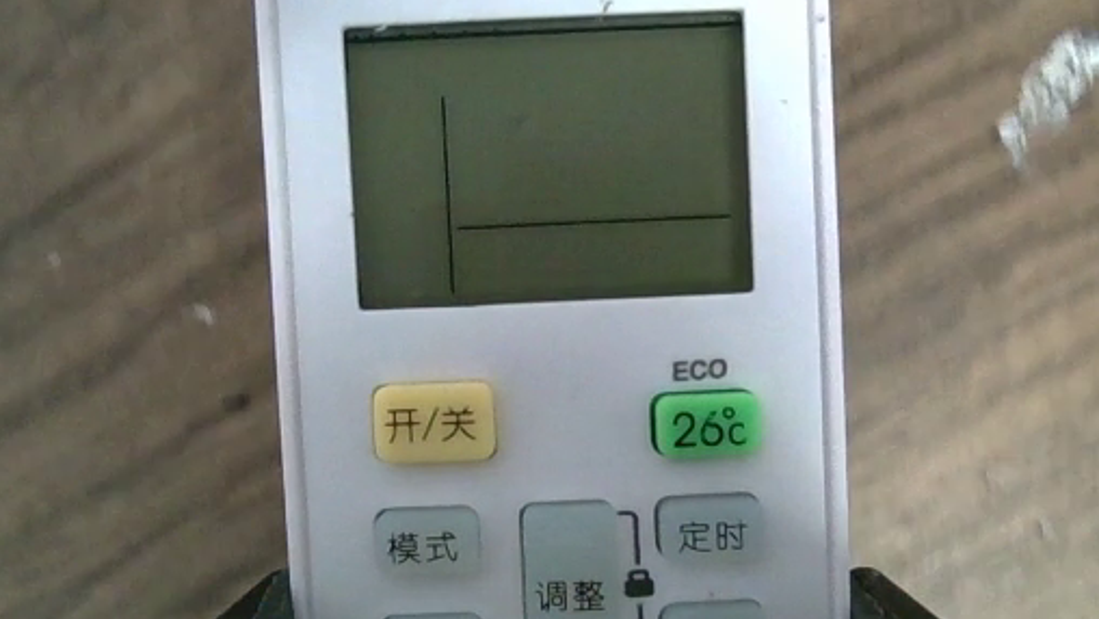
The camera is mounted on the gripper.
Against the white remote located at column 546, row 74, is the green button located at column 699, row 425 down or up in the picture?
=> down
The yellow button located at column 425, row 420 stays where it is. Does the white remote located at column 546, row 74 need to move up or down in the image to get there?
=> down
Imagine someone sliding the green button located at column 699, row 425 over to the yellow button located at column 425, row 420. Right or left, in the image?
=> left
